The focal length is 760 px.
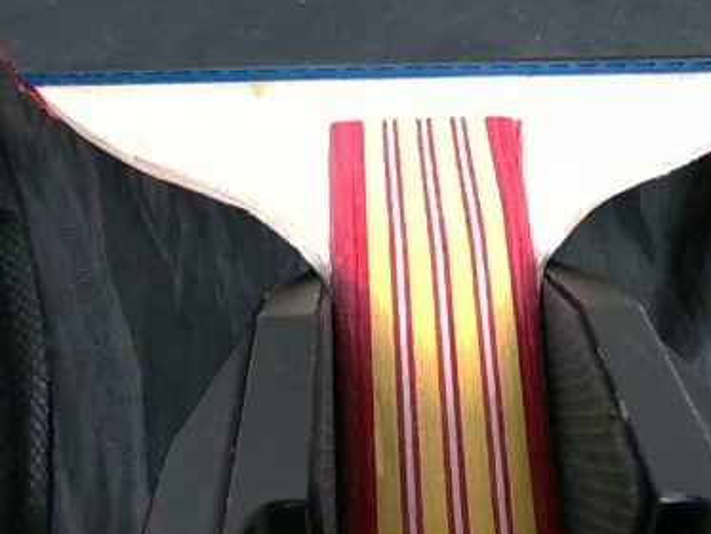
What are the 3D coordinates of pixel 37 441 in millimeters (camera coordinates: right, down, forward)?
(-44, 24, 106)

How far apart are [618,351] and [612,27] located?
0.174 feet

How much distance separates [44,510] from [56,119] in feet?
0.184

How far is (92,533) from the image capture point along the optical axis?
0.341ft

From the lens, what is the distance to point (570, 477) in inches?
3.01

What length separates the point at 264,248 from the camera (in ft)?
0.336

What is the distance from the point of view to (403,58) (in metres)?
0.100

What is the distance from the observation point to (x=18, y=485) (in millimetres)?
103

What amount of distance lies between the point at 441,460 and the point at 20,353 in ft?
0.214

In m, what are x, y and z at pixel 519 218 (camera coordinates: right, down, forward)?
(0.020, -0.006, 0.091)

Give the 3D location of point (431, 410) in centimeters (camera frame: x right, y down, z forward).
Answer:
(0.8, 1.5, 8.0)

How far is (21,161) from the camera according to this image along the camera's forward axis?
0.116 metres

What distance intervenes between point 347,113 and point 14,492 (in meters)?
0.068

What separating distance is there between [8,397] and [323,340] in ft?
0.178

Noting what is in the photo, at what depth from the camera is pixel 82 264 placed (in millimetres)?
111

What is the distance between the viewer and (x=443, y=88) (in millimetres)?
99

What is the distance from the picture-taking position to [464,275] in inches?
3.39

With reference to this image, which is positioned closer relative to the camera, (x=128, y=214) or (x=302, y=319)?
(x=302, y=319)

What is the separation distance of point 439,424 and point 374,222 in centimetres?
2.5
